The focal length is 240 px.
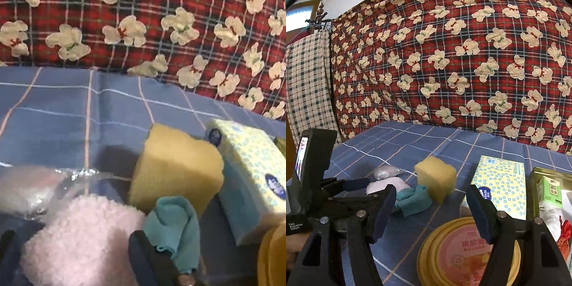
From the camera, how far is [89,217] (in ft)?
0.402

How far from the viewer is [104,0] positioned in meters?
0.326

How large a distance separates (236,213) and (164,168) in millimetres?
87

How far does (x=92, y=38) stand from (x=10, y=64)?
0.158 m

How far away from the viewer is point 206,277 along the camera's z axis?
0.149 metres

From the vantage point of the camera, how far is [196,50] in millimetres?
424

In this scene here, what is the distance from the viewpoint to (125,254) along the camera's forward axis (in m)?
0.111

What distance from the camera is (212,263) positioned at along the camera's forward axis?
0.527 ft

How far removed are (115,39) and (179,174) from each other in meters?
0.302

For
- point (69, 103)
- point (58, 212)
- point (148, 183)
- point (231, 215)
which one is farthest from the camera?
point (69, 103)

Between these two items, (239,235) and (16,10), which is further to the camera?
(16,10)

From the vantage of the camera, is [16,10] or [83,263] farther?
[16,10]

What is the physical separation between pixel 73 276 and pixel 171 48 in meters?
0.408

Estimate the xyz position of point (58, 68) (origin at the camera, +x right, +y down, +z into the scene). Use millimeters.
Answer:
(-141, -135, 378)

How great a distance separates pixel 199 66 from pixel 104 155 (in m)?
0.326

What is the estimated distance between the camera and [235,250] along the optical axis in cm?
17.7

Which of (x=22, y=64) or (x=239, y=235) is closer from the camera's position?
(x=239, y=235)

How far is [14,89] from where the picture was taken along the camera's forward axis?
28.8 centimetres

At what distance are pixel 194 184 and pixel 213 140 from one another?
96 mm

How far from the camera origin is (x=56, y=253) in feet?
0.321

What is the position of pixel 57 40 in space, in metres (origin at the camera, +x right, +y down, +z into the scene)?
(-0.132, -0.179, 0.353)

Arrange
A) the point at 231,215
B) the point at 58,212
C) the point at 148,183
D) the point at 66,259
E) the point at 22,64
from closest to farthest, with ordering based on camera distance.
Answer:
the point at 66,259 → the point at 58,212 → the point at 148,183 → the point at 231,215 → the point at 22,64

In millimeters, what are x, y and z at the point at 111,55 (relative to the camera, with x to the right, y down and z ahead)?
(-48, -157, 396)
